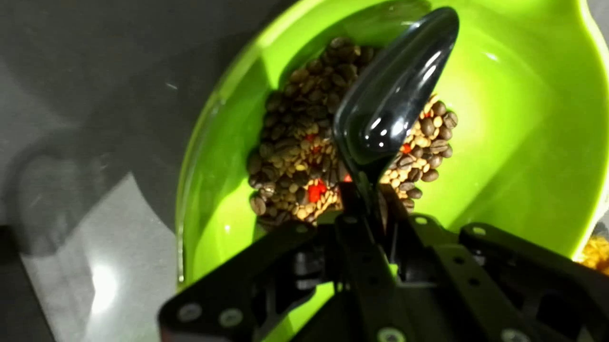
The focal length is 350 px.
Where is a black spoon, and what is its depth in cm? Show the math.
Pixel: (397, 88)
Endpoints: (355, 82), (418, 114)
Apparent size = sqrt((418 - 355)^2 + (114 - 82)^2) = 71 px
Real size: about 2.9 cm
Depth = focal length * real size / apparent size = 350 * 2.9 / 71 = 14.3 cm
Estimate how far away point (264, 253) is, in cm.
10.6
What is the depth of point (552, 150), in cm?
16.9
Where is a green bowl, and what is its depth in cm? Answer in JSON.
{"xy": [514, 94], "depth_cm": 17.2}
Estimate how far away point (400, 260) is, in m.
0.133
